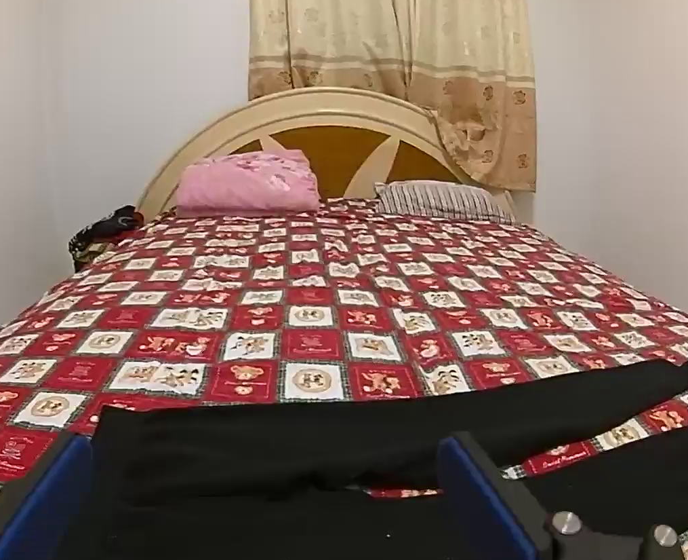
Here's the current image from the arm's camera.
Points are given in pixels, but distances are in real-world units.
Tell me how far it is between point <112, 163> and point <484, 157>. Taking depth into account, point <112, 163> and point <484, 157> are 1.91 meters apart.
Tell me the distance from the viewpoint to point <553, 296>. The distance between the lens and point <553, 296> is 0.89 meters.
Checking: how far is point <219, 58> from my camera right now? Point <219, 58> has a depth from the camera of 1.79 meters.
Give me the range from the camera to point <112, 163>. From the lens, point <112, 163> is about 1.87 meters away.
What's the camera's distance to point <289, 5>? From the viewpoint of this photo, point <289, 5> is 1.69 meters away.
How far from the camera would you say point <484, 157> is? The camera is separated from point <484, 157> by 1.97 meters.
